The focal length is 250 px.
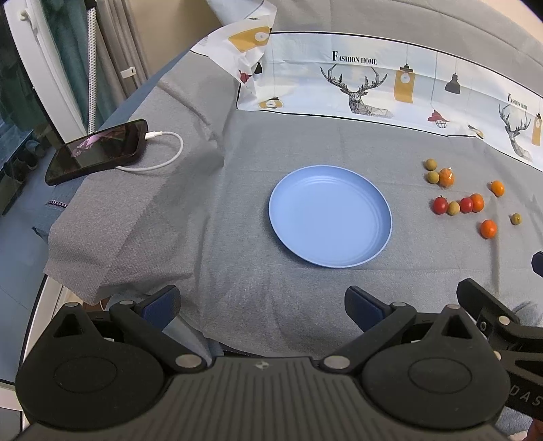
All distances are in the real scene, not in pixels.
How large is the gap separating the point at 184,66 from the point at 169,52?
1.970ft

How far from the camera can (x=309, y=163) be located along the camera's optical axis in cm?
47.2

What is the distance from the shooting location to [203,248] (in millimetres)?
373

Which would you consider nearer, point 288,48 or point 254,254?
point 254,254

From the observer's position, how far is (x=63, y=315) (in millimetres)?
70

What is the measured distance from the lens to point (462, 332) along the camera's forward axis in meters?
0.068

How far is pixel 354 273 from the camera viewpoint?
13.43 inches

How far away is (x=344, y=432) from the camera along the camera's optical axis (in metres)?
0.036

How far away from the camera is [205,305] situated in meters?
0.327

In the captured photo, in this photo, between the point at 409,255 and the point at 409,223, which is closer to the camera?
the point at 409,255

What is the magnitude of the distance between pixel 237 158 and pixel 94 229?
1.068ft

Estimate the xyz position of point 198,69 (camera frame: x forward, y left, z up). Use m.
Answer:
(0.395, 0.125, 0.297)

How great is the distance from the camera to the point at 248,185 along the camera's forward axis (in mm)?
447

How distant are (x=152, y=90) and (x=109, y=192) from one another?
193mm

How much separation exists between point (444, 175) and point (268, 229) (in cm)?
37.6

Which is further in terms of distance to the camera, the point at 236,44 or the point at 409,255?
the point at 236,44

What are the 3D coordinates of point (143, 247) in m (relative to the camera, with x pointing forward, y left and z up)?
(0.253, 0.132, -0.023)

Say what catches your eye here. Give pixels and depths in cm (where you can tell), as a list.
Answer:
- cable [181, 146]
- phone [98, 151]: 26.3 cm
